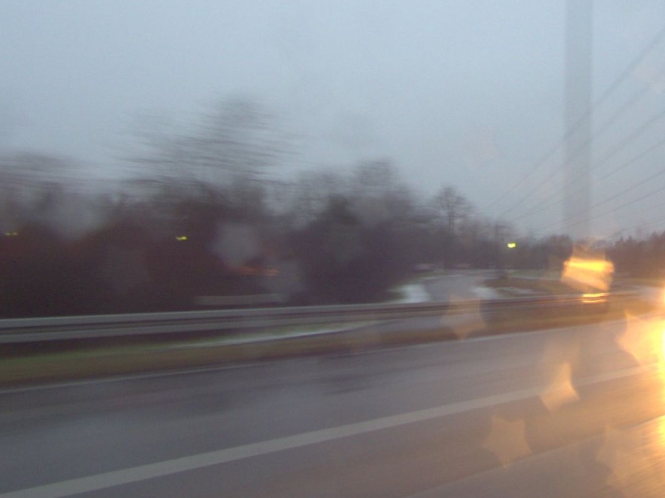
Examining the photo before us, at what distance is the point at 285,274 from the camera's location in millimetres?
23015

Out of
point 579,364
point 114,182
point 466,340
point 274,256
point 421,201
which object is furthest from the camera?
point 421,201

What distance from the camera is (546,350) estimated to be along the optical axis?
1072 centimetres

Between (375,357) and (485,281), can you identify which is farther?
(485,281)

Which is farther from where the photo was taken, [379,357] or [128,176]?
[128,176]

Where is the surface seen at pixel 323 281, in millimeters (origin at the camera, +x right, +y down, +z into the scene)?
(-333, 1270, 25471)

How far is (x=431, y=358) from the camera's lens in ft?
32.2

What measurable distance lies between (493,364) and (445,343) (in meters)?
2.72

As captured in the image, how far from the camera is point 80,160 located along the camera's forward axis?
19.9 metres

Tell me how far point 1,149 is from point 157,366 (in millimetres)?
14356

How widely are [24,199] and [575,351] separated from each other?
16.5 metres

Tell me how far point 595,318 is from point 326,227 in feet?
39.8

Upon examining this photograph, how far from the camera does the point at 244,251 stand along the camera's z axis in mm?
24662

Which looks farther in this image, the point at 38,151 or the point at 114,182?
the point at 114,182

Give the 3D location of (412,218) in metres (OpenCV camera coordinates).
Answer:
(6.93, -2.54, 53.29)

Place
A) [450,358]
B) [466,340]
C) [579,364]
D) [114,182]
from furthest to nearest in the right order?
[114,182] > [466,340] > [450,358] > [579,364]

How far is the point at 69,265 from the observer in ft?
59.8

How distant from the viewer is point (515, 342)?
11.9 metres

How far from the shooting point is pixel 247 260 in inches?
902

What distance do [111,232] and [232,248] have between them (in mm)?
3985

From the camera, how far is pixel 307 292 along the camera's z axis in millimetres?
23555

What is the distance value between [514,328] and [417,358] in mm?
5451

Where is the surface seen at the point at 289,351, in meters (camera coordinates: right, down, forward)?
(-0.71, 1.67, 10.72)
